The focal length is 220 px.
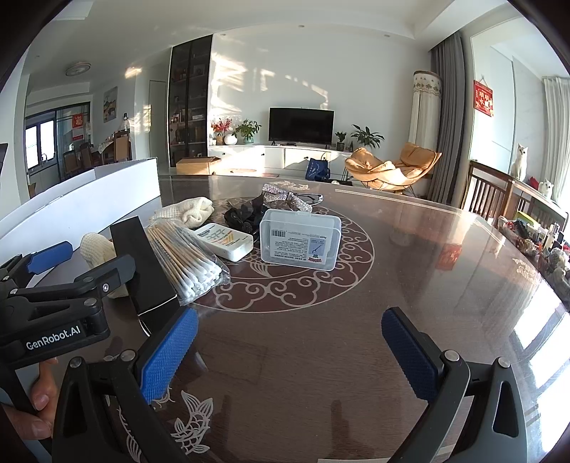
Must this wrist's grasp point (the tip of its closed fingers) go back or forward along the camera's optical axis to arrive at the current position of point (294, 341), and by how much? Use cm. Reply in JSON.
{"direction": "forward", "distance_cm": 4.8}

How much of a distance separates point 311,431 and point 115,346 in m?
0.178

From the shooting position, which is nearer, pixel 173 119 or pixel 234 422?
pixel 234 422

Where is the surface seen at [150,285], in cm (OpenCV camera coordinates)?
(-9.8, 2.7, 13.0)

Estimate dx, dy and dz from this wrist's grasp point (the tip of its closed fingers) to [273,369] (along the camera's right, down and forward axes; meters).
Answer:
(-0.015, 0.058, 0.022)

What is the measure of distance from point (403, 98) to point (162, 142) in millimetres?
4394

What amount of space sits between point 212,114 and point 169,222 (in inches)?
130.93

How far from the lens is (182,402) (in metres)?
0.114

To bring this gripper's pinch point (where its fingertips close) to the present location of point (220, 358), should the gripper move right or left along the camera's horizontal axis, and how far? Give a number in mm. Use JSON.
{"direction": "left", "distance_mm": 57}

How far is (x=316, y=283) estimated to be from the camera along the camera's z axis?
0.244m

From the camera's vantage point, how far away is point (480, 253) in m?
0.339

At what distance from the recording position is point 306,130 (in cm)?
264.9

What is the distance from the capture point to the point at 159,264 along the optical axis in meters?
0.144

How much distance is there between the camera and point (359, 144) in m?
2.614

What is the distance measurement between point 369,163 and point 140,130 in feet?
14.221

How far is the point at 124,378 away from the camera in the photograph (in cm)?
4.8

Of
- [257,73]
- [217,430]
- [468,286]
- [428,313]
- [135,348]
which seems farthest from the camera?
[257,73]

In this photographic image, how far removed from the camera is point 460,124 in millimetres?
1568

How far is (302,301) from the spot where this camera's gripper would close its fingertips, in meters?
0.092

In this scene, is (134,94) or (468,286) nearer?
(468,286)

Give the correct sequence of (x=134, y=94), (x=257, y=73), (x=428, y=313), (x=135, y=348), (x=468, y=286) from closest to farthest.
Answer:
(x=135, y=348), (x=428, y=313), (x=468, y=286), (x=257, y=73), (x=134, y=94)

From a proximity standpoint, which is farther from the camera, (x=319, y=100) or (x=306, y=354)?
(x=319, y=100)

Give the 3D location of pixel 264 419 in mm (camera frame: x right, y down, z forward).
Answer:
(-18, 116, 115)

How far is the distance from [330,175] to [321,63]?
5.388 ft

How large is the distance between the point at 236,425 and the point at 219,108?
352.1 centimetres

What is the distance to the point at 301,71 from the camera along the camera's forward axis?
7.525 feet

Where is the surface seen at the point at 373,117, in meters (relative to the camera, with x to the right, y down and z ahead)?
(1.092, -1.698, 2.411)
